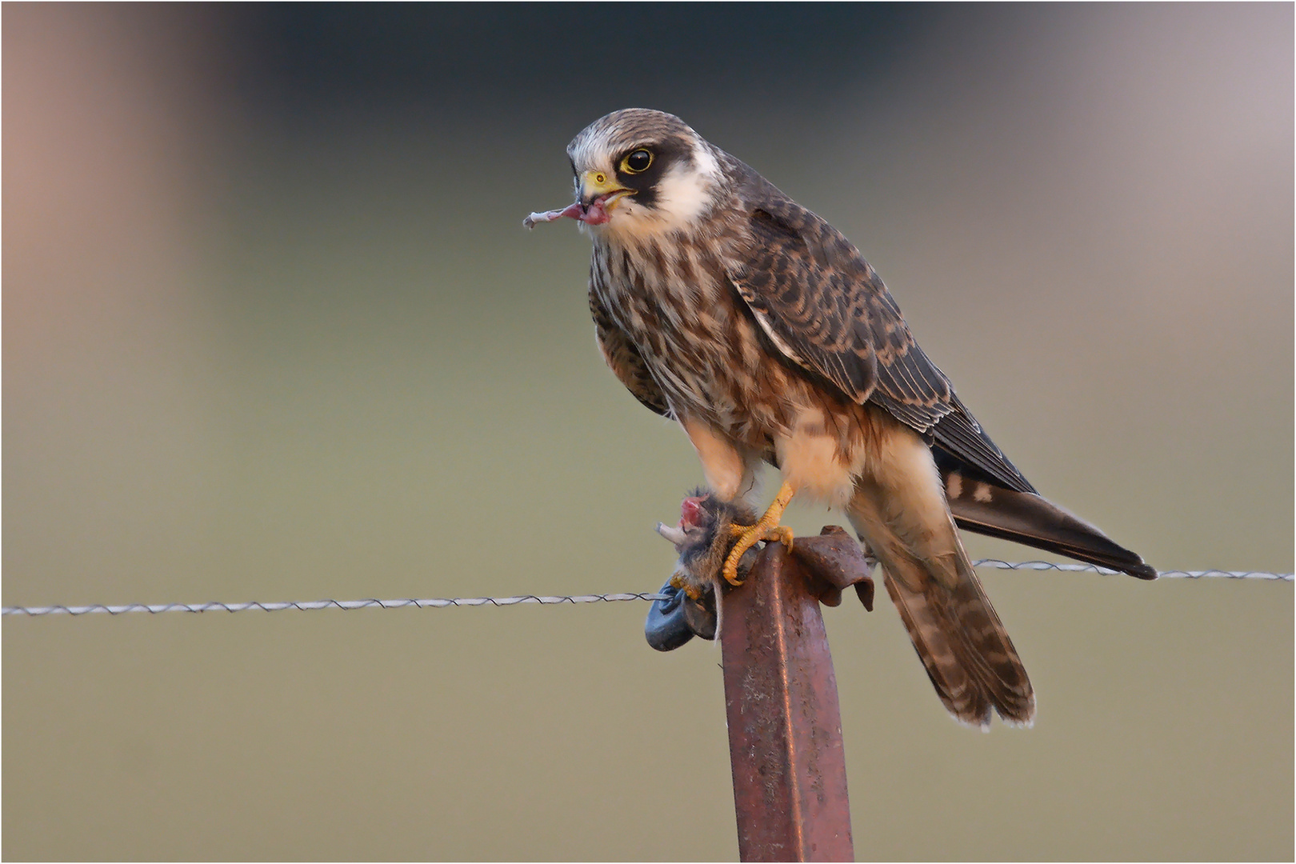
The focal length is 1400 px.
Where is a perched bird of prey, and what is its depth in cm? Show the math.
Position in the image: (805, 389)
Opposite edges: (582, 135), (1033, 715)
Span in the image = √((1033 - 582)² + (715 - 135)²) = 735 px
Physical span ≈ 28.0 cm
Depth = focal length · physical span / span in the image = 1400 · 28.0 / 735 = 53.3 cm
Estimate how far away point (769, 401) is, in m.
0.528
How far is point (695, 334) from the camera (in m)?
0.520
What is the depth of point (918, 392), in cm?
54.4
